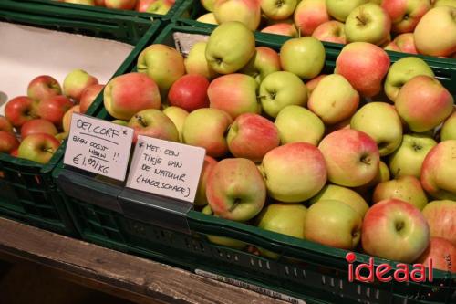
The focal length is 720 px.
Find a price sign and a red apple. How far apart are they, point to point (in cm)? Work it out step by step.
Price sign: pixel (166, 168), depth: about 87.1 cm
Red apple: pixel (190, 92), depth: about 104.8 cm
Gap across the image: about 10.8 cm
Depth gap = 104.8 - 87.1 = 17.7 cm
Total distance = sqrt(gap across the image^2 + depth gap^2) = sqrt(10.8^2 + 17.7^2) = 20.7 cm
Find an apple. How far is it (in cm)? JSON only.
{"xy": [300, 168], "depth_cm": 89.6}
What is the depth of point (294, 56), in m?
1.034
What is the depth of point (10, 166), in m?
0.978
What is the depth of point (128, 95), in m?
1.014
